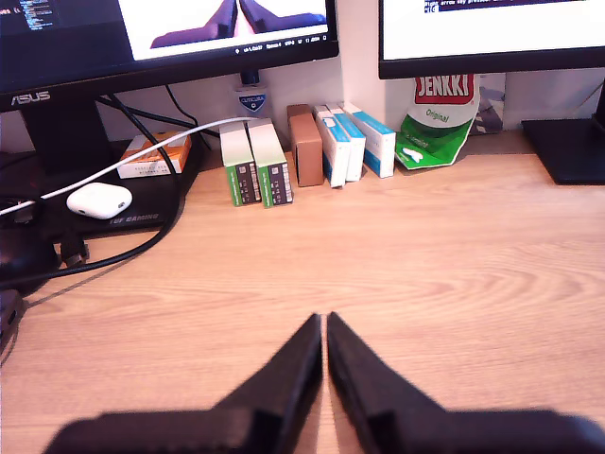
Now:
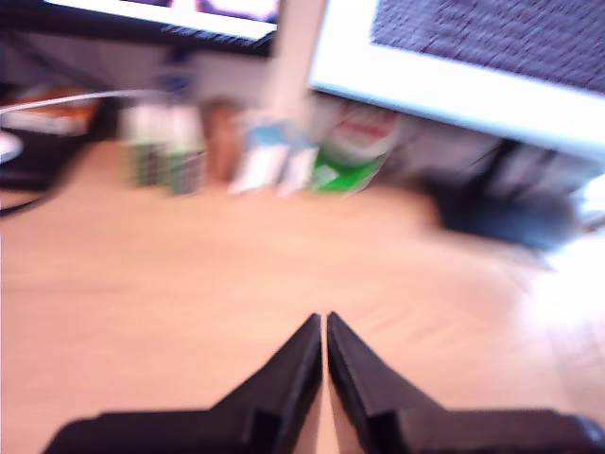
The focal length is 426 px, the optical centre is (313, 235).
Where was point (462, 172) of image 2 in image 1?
[569, 117]
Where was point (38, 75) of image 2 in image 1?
[137, 128]
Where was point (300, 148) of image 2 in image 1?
[378, 136]
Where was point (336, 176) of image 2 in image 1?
[424, 154]
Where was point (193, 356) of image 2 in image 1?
hidden
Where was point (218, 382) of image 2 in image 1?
hidden
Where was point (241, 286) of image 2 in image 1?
[345, 282]
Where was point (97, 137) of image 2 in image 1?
[195, 170]
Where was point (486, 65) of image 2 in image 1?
out of view
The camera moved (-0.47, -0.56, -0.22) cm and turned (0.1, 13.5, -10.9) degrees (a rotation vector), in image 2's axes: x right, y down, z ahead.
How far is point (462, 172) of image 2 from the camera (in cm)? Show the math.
Match in image 1: (569, 117)
Lens distortion: small
With the camera's turn undone = (569, 117) rotated by (-0.1, -13.5, 10.9) degrees = (463, 167)
Parallax in y = 167 − 172 = -5 px, too small to triangulate
Estimated depth ≈ 65.1 cm
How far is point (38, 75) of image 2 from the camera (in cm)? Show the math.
Match in image 1: (137, 128)
Lens distortion: small
With the camera's turn undone = (137, 128) rotated by (-0.1, -13.5, 10.9) degrees = (33, 69)
Parallax in y = 69 − 75 = -6 px, too small to triangulate
Estimated depth ≈ 52.4 cm
